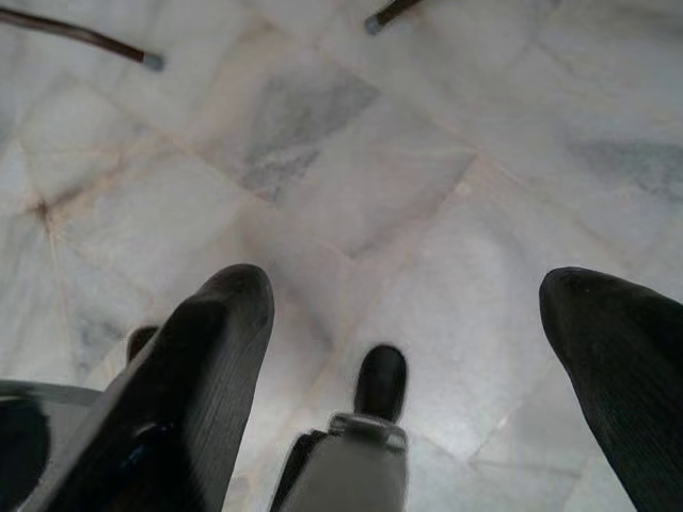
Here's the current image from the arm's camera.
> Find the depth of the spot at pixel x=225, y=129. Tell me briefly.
The spot at pixel x=225, y=129 appears at a camera distance of 0.717 meters.
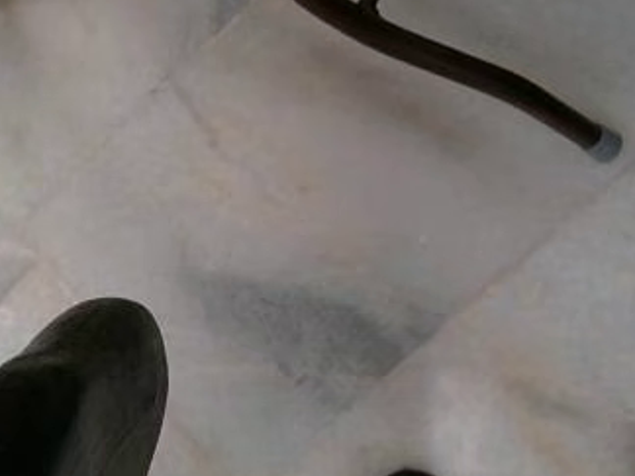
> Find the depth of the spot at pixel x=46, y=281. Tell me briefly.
The spot at pixel x=46, y=281 appears at a camera distance of 0.698 meters.
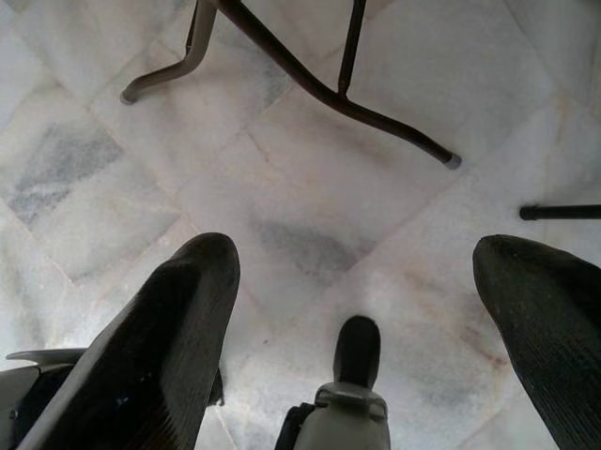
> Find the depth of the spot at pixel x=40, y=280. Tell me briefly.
The spot at pixel x=40, y=280 appears at a camera distance of 0.737 meters.
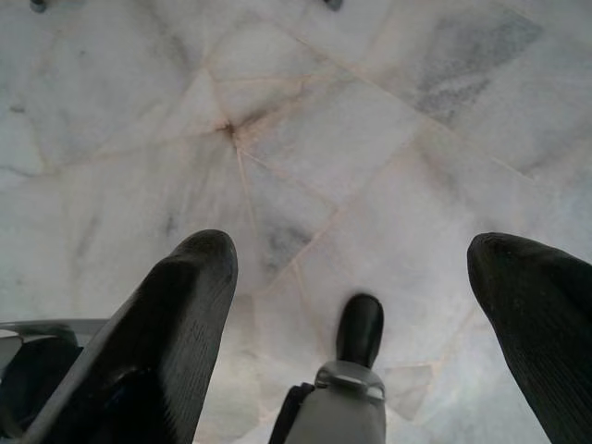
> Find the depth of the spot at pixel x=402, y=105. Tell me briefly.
The spot at pixel x=402, y=105 appears at a camera distance of 0.688 meters.
